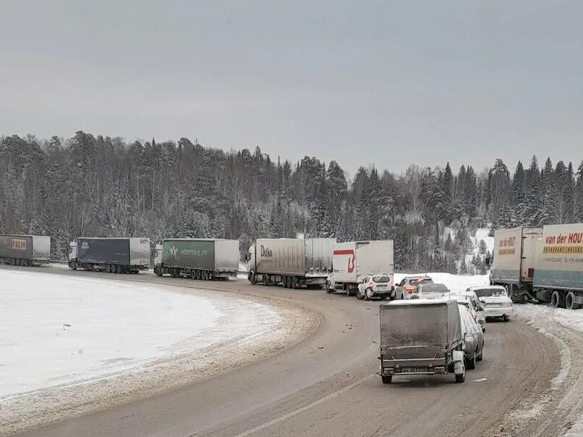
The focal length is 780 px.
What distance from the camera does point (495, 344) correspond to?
24.5 meters

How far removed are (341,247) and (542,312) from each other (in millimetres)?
19083

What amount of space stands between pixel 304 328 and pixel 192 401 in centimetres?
1613

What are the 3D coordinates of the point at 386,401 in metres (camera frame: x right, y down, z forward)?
(1.79, 3.45, 14.76)

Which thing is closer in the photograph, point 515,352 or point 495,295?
point 515,352

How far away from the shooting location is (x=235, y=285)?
65327 mm

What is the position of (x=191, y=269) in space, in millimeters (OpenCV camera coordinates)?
(-9873, 5068, 76121)

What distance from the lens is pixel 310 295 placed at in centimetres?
5356

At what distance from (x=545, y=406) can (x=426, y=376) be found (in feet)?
16.5

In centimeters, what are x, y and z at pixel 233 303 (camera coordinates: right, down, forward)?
(-337, 493, 4495)

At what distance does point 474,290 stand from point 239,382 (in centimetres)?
1855

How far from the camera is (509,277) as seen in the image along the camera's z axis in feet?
152

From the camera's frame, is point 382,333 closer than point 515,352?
Yes

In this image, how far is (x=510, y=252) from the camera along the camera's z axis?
4660 cm

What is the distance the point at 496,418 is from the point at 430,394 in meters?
2.99

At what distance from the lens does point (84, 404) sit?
48.3 ft

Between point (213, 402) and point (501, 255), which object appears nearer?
point (213, 402)

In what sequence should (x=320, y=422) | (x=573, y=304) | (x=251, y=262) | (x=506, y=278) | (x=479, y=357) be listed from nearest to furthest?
1. (x=320, y=422)
2. (x=479, y=357)
3. (x=573, y=304)
4. (x=506, y=278)
5. (x=251, y=262)

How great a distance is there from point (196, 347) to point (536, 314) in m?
18.7

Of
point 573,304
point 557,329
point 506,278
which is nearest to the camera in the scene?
point 557,329

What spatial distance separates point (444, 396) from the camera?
15.3 m

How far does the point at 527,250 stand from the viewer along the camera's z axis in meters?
44.5

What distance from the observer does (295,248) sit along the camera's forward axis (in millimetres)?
61324
